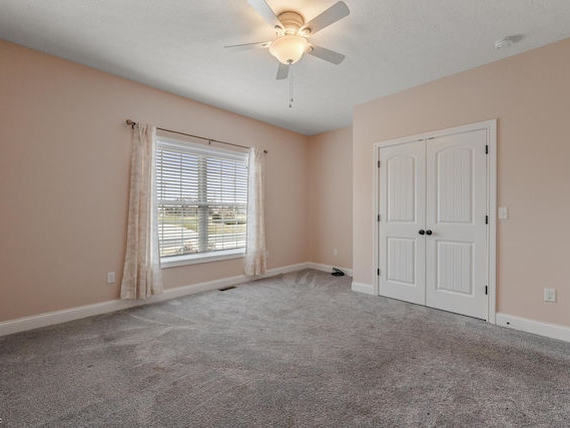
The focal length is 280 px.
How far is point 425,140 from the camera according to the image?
11.3ft

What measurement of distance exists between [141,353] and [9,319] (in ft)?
4.89

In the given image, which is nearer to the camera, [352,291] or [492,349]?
[492,349]

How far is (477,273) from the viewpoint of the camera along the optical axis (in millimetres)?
3025

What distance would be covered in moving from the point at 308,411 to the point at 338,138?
462cm

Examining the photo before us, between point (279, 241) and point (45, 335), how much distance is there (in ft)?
11.3

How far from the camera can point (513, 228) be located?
2793 mm

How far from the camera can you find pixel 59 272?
2.98 metres

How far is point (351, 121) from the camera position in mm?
4906

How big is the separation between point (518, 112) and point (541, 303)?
190 centimetres

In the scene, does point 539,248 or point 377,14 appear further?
point 539,248

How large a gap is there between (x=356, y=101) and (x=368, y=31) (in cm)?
158

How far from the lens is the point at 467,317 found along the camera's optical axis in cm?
305

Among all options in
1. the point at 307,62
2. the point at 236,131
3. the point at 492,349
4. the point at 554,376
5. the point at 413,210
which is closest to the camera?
the point at 554,376

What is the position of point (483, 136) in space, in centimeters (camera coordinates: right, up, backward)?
(218, 85, -299)

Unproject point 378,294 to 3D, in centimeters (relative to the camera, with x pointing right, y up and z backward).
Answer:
(132, -113, -388)

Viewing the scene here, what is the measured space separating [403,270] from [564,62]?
8.66 feet

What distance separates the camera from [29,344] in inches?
97.7

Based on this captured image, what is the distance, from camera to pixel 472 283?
3.06 meters

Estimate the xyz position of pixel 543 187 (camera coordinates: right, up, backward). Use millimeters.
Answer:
(2500, 251, -2612)

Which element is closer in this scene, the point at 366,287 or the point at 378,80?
the point at 378,80

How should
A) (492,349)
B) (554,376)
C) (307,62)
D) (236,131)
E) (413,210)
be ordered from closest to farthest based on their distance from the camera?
(554,376), (492,349), (307,62), (413,210), (236,131)

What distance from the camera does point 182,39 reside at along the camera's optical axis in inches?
103
